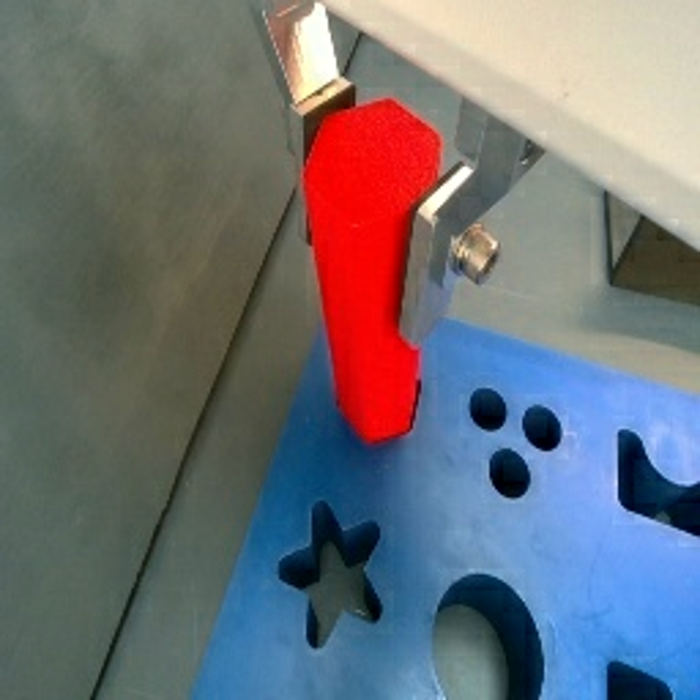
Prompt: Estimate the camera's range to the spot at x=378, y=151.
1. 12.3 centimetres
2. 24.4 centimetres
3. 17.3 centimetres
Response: 1

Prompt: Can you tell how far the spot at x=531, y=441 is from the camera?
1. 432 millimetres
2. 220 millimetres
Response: 2

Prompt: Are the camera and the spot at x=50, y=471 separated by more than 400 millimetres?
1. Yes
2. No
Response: 2

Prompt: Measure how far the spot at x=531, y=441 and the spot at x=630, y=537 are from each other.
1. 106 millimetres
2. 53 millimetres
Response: 2

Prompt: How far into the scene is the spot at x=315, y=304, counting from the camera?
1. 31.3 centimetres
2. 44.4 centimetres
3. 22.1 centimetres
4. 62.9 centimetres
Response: 1

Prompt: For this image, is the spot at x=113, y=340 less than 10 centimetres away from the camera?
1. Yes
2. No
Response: 2

